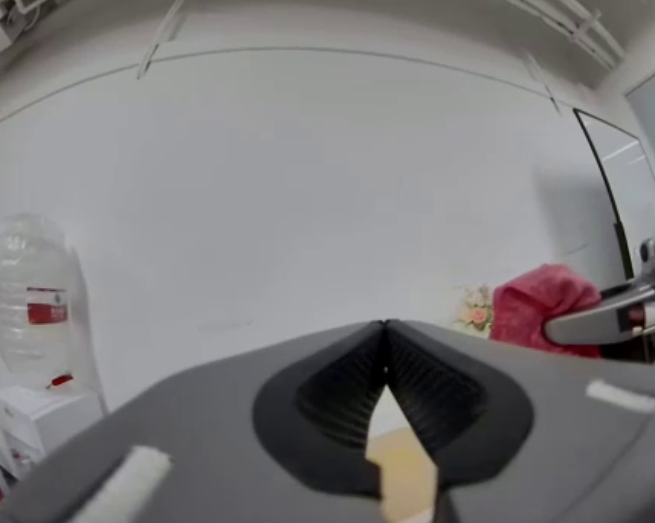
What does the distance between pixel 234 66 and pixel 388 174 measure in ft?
2.735

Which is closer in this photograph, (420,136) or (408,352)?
(408,352)

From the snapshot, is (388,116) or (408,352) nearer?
(408,352)

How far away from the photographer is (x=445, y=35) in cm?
90.2

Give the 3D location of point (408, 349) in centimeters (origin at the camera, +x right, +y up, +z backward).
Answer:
(3.3, -3.9, -9.4)

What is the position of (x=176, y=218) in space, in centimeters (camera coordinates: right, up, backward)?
(-48.9, 11.7, -69.3)

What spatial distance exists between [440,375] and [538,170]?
1.318 meters

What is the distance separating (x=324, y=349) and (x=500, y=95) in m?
1.550

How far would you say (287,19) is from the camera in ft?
2.718

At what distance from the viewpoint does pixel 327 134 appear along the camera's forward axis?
0.747 metres

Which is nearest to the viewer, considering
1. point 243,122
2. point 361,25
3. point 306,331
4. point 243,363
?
point 243,363

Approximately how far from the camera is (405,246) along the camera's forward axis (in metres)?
0.711

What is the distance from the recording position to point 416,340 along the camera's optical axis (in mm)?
90

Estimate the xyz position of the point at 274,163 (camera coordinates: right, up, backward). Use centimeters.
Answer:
(-18.7, 31.7, -72.5)

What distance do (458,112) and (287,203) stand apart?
0.886m

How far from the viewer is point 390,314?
685mm

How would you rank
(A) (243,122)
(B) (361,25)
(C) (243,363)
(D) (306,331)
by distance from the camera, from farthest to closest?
(B) (361,25)
(A) (243,122)
(D) (306,331)
(C) (243,363)

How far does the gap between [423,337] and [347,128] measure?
84.4 cm

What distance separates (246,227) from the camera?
0.698m

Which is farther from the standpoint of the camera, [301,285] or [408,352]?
[301,285]

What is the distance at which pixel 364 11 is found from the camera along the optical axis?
34.62 inches

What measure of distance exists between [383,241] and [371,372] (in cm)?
63.5

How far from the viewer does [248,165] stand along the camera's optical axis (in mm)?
721
